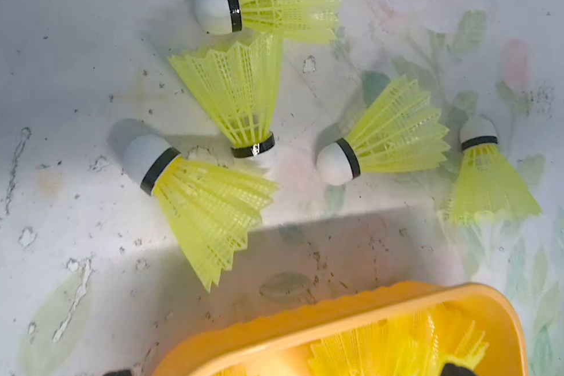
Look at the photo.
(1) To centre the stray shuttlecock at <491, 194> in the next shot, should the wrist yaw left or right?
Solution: right
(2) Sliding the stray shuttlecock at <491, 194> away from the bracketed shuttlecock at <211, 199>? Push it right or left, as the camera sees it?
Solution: right
